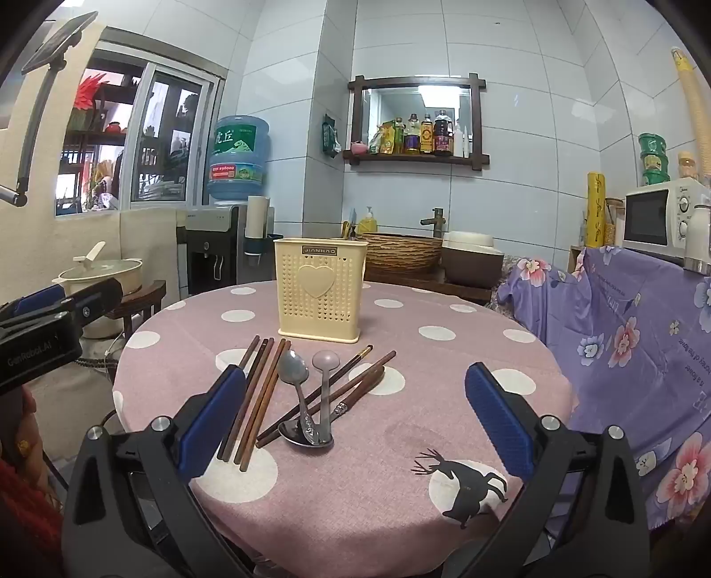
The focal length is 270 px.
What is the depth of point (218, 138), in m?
0.942
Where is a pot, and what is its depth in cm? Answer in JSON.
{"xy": [119, 274], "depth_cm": 49.8}
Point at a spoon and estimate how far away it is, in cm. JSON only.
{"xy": [324, 360], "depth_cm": 34.0}
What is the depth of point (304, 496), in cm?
15.2
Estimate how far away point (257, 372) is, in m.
0.308
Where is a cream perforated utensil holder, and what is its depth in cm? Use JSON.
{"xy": [319, 274], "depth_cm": 40.2}
